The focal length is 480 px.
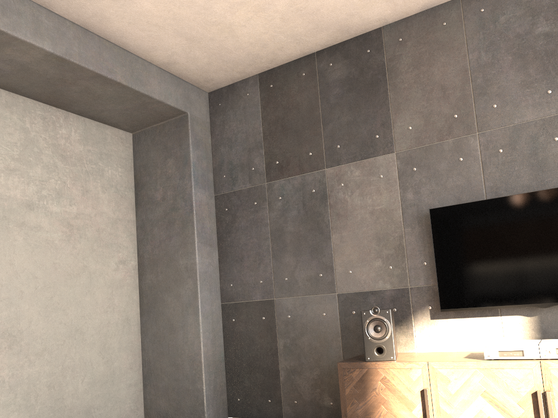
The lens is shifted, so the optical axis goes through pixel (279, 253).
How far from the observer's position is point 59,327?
3.83 metres

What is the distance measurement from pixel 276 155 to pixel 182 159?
86 centimetres

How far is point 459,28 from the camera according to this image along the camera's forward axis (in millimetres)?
3434

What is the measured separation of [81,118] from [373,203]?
8.74ft

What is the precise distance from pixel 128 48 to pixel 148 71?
0.24m

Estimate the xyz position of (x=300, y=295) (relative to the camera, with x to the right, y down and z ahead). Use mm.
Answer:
(178, 355, 3988)

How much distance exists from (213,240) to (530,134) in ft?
8.78

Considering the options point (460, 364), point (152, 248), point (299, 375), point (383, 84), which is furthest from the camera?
point (152, 248)

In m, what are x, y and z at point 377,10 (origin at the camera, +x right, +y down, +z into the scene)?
(0.73, -1.78, 3.54)

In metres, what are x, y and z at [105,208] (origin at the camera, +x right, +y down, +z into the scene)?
(-1.57, -0.40, 4.36)

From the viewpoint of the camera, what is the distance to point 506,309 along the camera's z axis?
3.17 m

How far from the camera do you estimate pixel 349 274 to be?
377 cm

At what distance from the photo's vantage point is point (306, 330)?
3941 mm

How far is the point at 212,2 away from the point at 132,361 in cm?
306

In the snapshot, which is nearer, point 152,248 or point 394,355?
point 394,355

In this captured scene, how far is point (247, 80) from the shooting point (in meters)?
4.40

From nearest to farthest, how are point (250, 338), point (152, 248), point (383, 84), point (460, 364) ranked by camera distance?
point (460, 364)
point (383, 84)
point (250, 338)
point (152, 248)

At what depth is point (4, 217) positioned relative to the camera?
3.57 metres

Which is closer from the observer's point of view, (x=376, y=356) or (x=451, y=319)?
(x=376, y=356)

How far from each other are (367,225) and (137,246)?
2.24 metres

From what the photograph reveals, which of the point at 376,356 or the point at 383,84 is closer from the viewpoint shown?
the point at 376,356

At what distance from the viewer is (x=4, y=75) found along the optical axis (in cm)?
348

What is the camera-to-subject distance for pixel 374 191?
3699 mm
